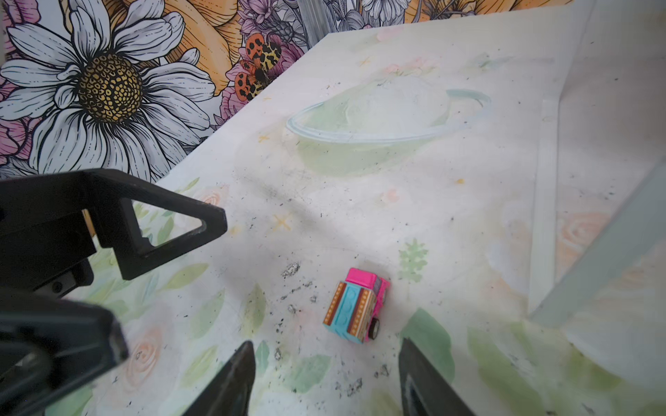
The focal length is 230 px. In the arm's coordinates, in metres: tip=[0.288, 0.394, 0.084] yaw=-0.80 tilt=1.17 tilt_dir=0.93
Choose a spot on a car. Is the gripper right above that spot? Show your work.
Car: at (359, 296)
Where the gripper would land: (365, 377)
Offset right in the image ≈ 0.008 m, after correcting for the viewing angle (in raw pixels, the point is left of the landing spot)
Offset up in the image ≈ 0.037 m
Image right, in the arm's axes = (cos(yaw), sin(yaw)) = (cos(-0.80), sin(-0.80)) = (0.697, -0.717)
Image up, in the arm's axes = (-sin(yaw), cos(yaw)) = (0.717, 0.697)
Move = offset right × image right + offset up × image up = 0.008 × (0.697, -0.717) + 0.037 × (0.717, 0.697) = (0.032, 0.020) m
Target = tip + move = (0.288, 0.394) + (0.032, 0.020) = (0.320, 0.414) m
Distance to move = √(0.032² + 0.020²) = 0.038 m
Lined up (within 0.02 m)? 0.038 ≥ 0.02, so no
